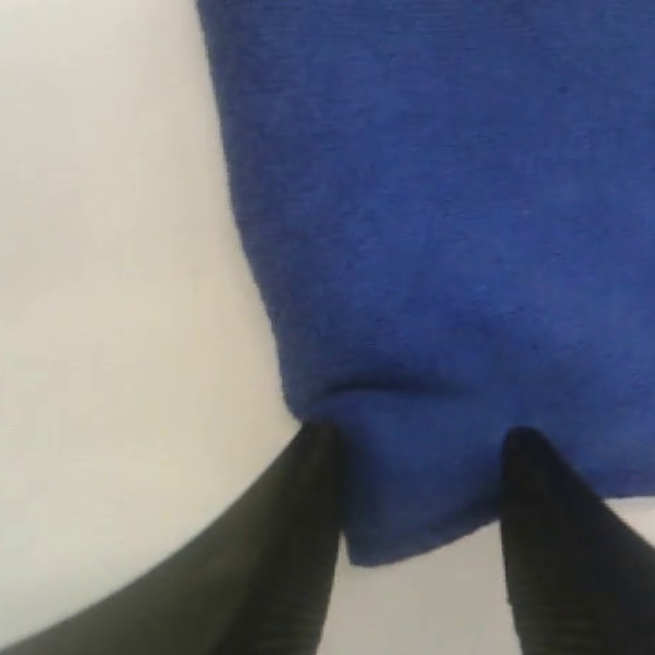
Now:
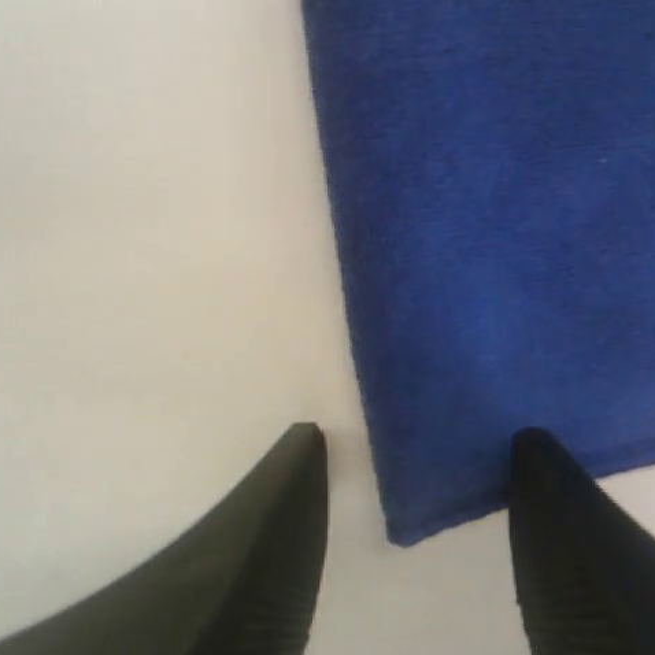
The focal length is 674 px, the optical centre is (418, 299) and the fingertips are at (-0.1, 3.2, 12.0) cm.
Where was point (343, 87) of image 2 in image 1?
[254, 152]
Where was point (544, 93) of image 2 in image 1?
[464, 149]
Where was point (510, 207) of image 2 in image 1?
[438, 261]
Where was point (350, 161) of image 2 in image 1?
[264, 227]
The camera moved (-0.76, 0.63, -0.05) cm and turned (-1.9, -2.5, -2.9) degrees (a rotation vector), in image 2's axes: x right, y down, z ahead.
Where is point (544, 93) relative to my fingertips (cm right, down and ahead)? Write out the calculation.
Match in image 1: (464, 149)
Lens distortion: small
Corrected for the turn = (464, 149) rotated by (1.9, 2.5, 2.9) degrees = (502, 128)
Parallax in x = 502 - 544 = -42 px
Pixels from centre = 502 - 418 = 84 px
Depth = (focal length * move right - pixels from centre * move ahead) / parallax = (674 * (-0.76) - 84 * (-0.05)) / (-42) = (-512.24 - (-4.2)) / (-42) = -508.04 / (-42) = 12.1 cm
Right of the camera = (x - centre x) * depth / focal length = (544 - 418) * 12.1 / 674 = 2.3 cm
Down from the camera = (y - centre y) * depth / focal length = (93 - 299) * 12.1 / 674 = -3.7 cm
Offset = (right, down, depth) - fingertips = (2.3, -3.7, 12.1) - (-0.1, 3.2, 12.0) = (2.4, -6.9, 0.1) cm
Would the fingertips close on that exact spot? no
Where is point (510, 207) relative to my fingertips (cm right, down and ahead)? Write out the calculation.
Match in image 1: (438, 261)
Lens distortion: small
Corrected for the turn = (438, 261) rotated by (1.9, 2.5, 2.9) degrees = (470, 240)
Parallax in x = 470 - 510 = -40 px
Pixels from centre = 470 - 418 = 52 px
Depth = (focal length * move right - pixels from centre * move ahead) / parallax = (674 * (-0.76) - 52 * (-0.05)) / (-40) = (-512.24 - (-2.6)) / (-40) = -509.64 / (-40) = 12.7 cm
Right of the camera = (x - centre x) * depth / focal length = (510 - 418) * 12.7 / 674 = 1.7 cm
Down from the camera = (y - centre y) * depth / focal length = (207 - 299) * 12.7 / 674 = -1.7 cm
Offset = (right, down, depth) - fingertips = (1.7, -1.7, 12.7) - (-0.1, 3.2, 12.0) = (1.8, -4.9, 0.7) cm
Would the fingertips close on that exact spot? no
